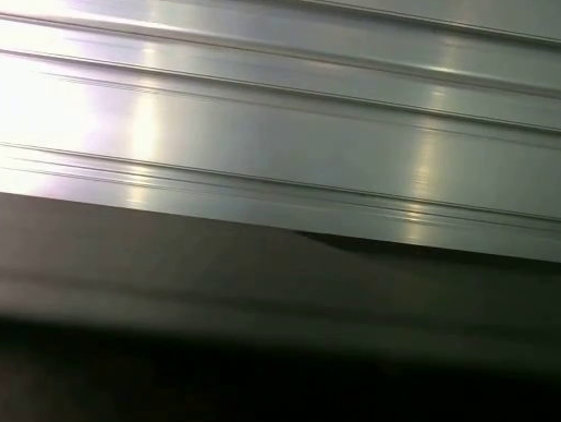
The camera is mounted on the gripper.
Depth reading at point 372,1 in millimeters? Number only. 193
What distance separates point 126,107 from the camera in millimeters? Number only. 212
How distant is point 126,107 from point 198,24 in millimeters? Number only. 56
